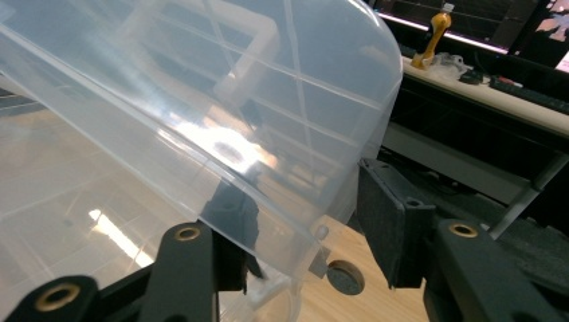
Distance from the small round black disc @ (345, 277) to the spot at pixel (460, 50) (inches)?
50.2 inches
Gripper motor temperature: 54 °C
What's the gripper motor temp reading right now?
The gripper motor temperature reads 54 °C.
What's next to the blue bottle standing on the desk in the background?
The bottle on the desk is yellow-orange, not blue, and there's some crumpled clear plastic next to it.
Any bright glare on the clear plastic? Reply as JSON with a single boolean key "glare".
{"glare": true}
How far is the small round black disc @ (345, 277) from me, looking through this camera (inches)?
14.4 inches
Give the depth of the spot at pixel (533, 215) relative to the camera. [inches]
68.1 inches
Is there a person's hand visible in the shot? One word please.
No
